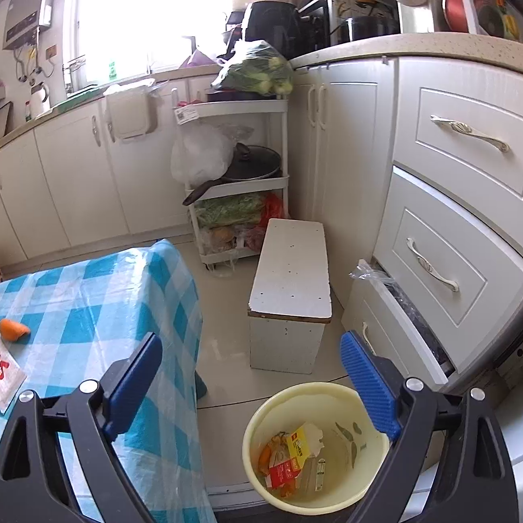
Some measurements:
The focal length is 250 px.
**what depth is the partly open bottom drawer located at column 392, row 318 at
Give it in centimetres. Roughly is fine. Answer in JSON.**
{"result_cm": 42}

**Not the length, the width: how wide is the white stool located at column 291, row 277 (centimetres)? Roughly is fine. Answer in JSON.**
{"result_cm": 17}

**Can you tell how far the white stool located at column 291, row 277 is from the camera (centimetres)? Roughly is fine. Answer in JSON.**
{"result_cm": 55}

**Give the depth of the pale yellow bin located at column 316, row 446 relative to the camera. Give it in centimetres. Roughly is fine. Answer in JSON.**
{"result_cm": 36}

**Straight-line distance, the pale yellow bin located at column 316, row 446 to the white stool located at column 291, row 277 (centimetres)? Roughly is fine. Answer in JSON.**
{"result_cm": 36}

